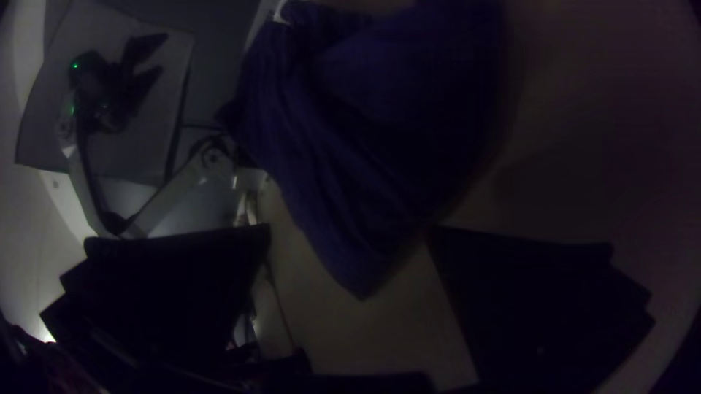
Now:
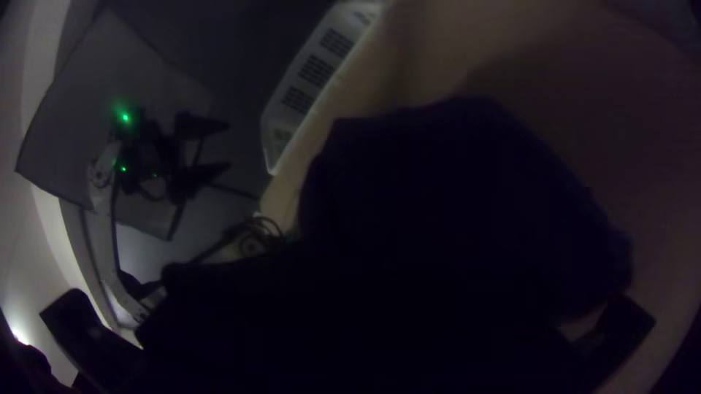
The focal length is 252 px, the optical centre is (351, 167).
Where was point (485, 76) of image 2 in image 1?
out of view
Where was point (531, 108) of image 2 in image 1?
out of view
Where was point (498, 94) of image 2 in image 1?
out of view
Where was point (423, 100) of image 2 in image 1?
out of view
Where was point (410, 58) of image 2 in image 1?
out of view
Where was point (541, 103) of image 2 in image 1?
out of view
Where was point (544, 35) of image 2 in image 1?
out of view
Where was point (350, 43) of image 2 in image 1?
out of view
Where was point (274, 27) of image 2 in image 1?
out of view
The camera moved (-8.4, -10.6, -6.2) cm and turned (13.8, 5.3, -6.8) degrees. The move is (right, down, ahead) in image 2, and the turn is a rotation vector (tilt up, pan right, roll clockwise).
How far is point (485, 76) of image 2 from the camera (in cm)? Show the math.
In image 1: out of view, so can't triangulate
Estimated depth ≈ 27.3 cm
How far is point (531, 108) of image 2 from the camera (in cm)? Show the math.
In image 1: out of view, so can't triangulate
Estimated depth ≈ 21.7 cm
